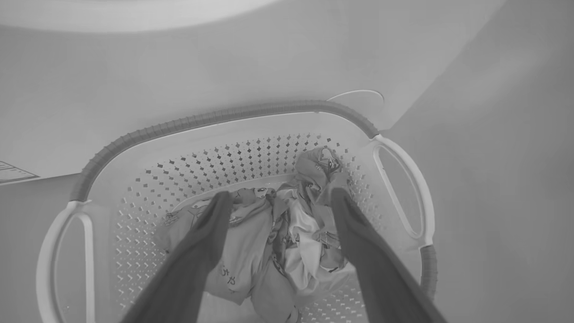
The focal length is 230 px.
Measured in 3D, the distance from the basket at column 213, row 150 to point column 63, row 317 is 18.3 cm.
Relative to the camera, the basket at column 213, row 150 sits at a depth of 26.7 cm.
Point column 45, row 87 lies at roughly 17.5 cm from the camera.
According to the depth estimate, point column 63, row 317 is 14.7 cm from the camera.
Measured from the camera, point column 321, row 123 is 26.5 cm away.
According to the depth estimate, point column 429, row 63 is 25.3 cm from the camera.
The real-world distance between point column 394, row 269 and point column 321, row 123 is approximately 21.5 cm.
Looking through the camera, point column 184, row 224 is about 25.8 cm away.
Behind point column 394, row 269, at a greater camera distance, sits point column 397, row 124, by 36.1 cm.
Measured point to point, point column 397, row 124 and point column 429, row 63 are 18.1 cm apart.
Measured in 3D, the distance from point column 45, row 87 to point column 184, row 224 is 17.1 cm.
